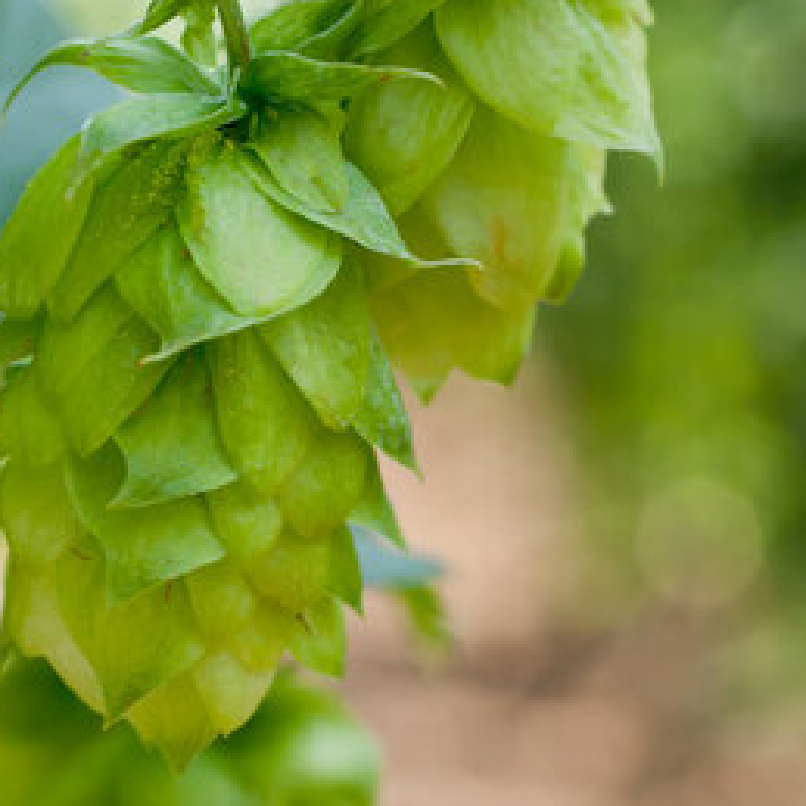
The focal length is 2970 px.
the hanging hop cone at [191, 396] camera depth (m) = 0.20
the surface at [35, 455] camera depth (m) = 0.20
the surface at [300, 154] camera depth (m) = 0.19
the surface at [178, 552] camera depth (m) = 0.19
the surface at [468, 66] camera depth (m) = 0.20
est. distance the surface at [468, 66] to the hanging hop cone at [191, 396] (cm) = 3
